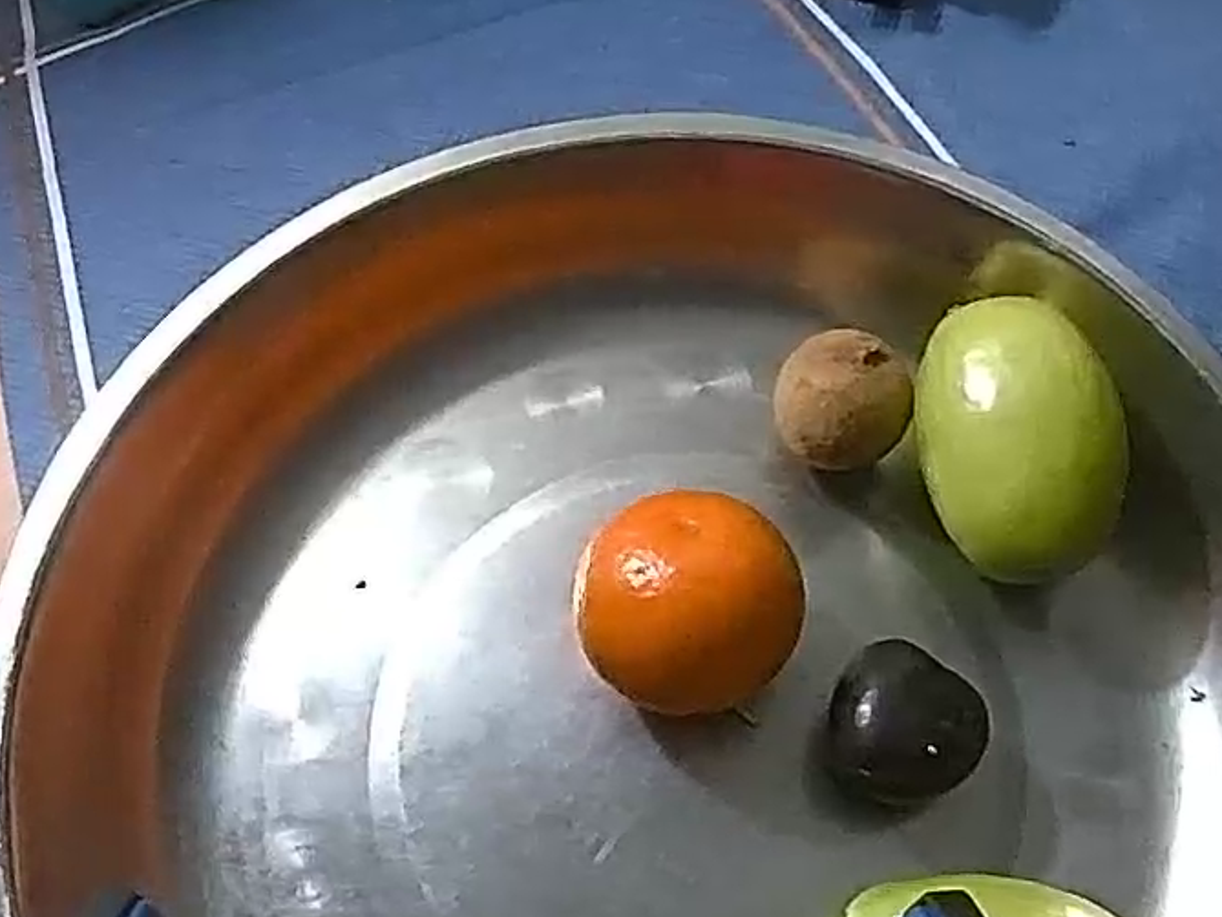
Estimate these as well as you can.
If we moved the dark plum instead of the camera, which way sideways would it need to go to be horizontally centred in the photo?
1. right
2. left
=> 2
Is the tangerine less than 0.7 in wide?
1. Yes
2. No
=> 2
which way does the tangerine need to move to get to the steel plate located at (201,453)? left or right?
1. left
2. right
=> 1
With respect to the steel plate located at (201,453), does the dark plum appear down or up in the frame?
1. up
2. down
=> 2
